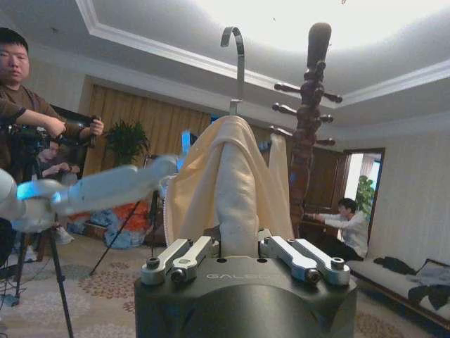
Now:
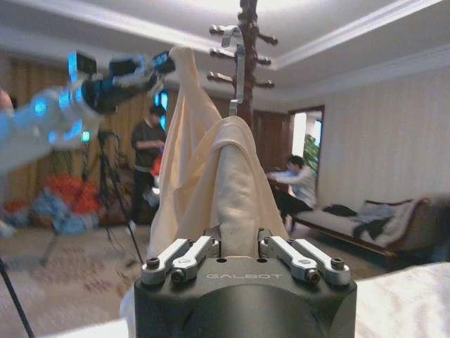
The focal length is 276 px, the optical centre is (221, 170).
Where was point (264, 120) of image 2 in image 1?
[316, 156]
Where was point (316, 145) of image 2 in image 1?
[372, 187]
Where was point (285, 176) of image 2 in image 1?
[334, 219]
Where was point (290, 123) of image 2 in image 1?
[345, 163]
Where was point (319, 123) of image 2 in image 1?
[377, 165]
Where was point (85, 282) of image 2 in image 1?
[125, 299]
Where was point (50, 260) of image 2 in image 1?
[98, 272]
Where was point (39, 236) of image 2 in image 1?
[92, 245]
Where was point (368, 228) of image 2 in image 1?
[428, 292]
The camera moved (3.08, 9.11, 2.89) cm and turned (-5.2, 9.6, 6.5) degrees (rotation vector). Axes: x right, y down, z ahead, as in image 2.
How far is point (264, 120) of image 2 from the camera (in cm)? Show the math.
Same point in image 1: (316, 156)
Lens distortion: small
Without the rotation = (316, 156) rotated by (5.2, -9.6, -6.5) degrees = (264, 124)
Disparity in y = 124 - 120 = 4 px, too small to triangulate
Depth ~ 524.7 cm
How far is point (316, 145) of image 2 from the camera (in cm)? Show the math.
Same point in image 1: (372, 187)
Lens distortion: small
Without the rotation = (372, 187) rotated by (5.2, -9.6, -6.5) degrees = (316, 148)
Disparity in y = 148 - 145 = 3 px, too small to triangulate
Depth ~ 483.3 cm
